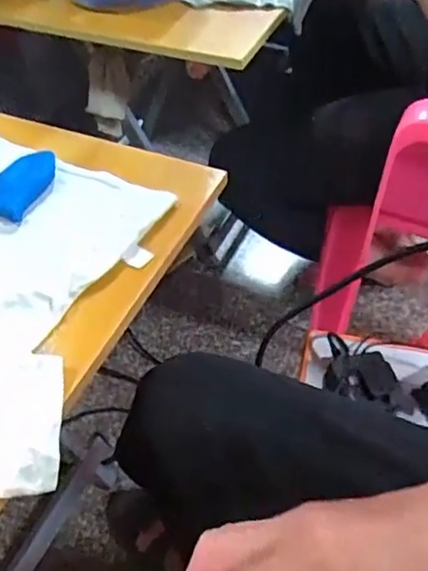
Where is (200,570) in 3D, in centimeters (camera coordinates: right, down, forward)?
(-0.6, 13.0, 26.8)

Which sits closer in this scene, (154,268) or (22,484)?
(22,484)

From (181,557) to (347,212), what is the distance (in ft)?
1.865

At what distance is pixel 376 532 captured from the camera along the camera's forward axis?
0.238 metres

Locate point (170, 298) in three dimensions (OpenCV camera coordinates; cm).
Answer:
(-8.2, 2.5, 109.5)

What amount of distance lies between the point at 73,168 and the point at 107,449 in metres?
0.494

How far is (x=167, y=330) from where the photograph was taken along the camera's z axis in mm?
1064

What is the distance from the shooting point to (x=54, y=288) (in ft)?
1.577

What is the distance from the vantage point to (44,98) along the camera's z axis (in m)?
0.939

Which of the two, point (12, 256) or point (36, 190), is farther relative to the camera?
point (36, 190)

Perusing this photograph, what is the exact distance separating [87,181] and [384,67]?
451 mm

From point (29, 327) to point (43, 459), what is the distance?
0.108 m

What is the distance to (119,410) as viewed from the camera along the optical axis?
0.979 m

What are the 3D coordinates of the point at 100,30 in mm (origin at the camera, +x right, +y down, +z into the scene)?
(-139, -311, 708)

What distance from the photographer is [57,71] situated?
893mm

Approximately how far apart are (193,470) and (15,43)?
27.53 inches

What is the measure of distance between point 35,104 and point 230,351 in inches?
21.04

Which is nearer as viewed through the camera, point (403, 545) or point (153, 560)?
point (403, 545)

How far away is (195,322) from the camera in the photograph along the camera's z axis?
42.37 inches

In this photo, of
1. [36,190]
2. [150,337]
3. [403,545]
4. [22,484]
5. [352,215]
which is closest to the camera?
[403,545]

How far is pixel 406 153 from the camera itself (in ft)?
2.211

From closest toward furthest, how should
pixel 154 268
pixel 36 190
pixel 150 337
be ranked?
1. pixel 154 268
2. pixel 36 190
3. pixel 150 337

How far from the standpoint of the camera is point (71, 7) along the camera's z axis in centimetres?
74.6
